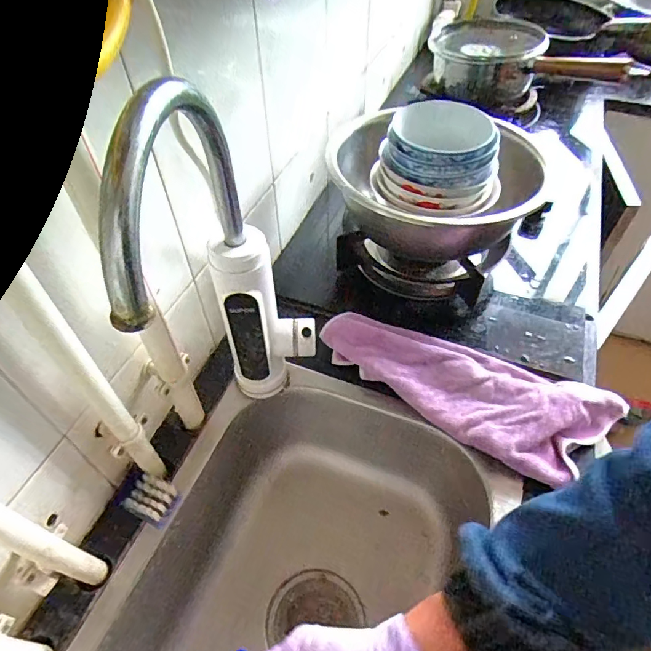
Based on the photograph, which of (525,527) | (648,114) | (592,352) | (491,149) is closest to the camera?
(525,527)

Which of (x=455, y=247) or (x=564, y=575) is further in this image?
(x=455, y=247)

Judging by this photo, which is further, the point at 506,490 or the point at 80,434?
the point at 506,490

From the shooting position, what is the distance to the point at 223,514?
598 mm

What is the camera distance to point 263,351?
474mm

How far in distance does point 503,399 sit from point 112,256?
1.454 ft

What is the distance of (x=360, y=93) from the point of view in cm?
91.7

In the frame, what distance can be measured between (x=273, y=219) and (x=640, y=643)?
0.601 m

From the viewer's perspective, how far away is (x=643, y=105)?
1082 millimetres

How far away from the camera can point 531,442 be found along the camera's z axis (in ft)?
1.562

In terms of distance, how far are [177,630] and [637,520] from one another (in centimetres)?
50.3

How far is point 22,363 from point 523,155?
2.021 feet

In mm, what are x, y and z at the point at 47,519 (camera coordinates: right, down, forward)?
(-242, 169, 399)

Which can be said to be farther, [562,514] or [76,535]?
[76,535]

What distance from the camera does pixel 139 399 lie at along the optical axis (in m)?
0.460

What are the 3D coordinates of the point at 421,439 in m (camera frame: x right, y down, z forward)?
(0.114, 0.134, 0.540)

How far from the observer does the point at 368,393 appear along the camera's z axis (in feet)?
1.804

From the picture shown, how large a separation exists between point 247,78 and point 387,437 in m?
0.453

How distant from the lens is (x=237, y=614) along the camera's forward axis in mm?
570

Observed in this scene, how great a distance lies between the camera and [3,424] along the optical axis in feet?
1.077

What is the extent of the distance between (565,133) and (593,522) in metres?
0.986

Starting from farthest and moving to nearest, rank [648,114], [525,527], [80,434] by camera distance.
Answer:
[648,114]
[80,434]
[525,527]

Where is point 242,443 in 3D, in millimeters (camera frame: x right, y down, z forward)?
(-110, 157, 607)
